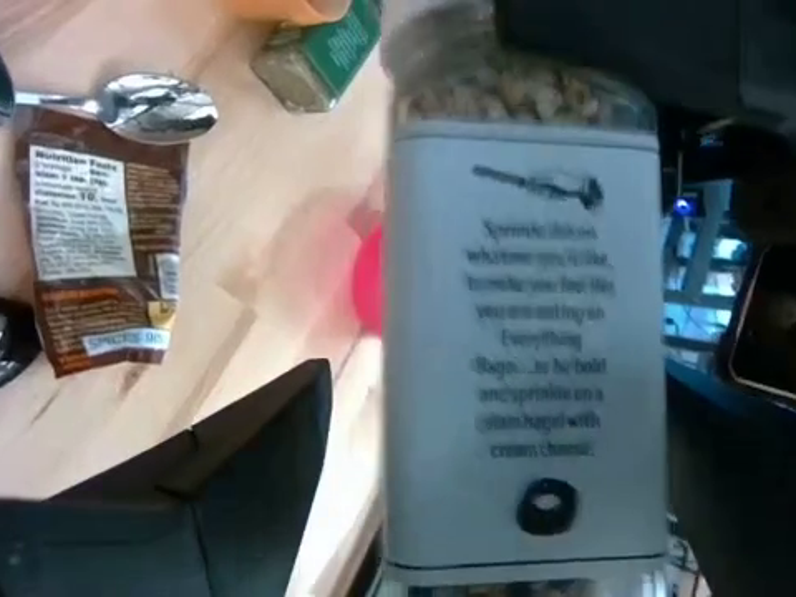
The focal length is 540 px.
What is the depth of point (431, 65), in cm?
8.0
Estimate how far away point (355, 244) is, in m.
0.415
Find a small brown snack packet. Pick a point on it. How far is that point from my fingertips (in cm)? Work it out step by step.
Where the fingertips would meet: pixel (497, 387), depth ≈ 10.9 cm
Small brown snack packet: pixel (103, 183), depth ≈ 26.2 cm
Ahead = object depth − fingertip depth = 26.2 − 10.9 = 15.3 cm
Right of the fingertips ≈ -17.8 cm
Down from the fingertips ≈ -7.3 cm
Distance = √(ahead² + right² + down²) = √(15.3² + (-17.8)² + (-7.3)²) = 24.6 cm
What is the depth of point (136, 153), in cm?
27.6
